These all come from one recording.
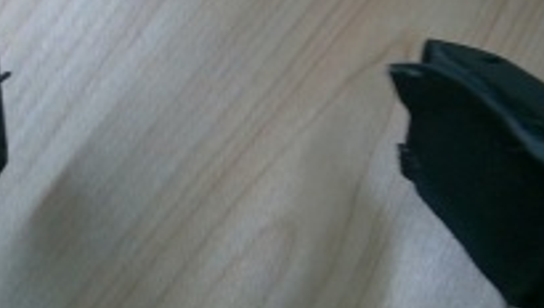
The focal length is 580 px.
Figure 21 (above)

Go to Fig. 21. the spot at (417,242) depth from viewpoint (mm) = 119
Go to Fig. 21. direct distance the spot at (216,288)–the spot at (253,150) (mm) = 28
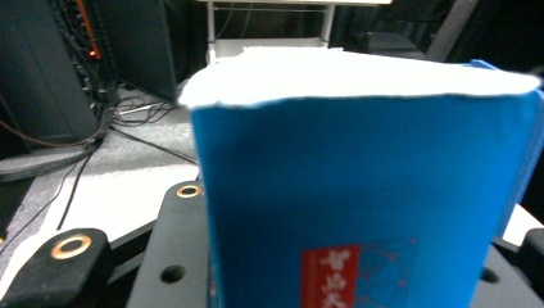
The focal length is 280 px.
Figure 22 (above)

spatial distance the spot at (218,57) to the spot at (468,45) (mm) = 1281
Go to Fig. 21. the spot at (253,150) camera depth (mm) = 119
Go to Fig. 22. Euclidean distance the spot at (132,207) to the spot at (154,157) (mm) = 326
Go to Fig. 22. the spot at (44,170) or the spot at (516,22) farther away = spot at (44,170)
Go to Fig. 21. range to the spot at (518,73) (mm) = 88
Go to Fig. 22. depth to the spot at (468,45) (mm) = 1126
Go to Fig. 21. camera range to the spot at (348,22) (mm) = 131
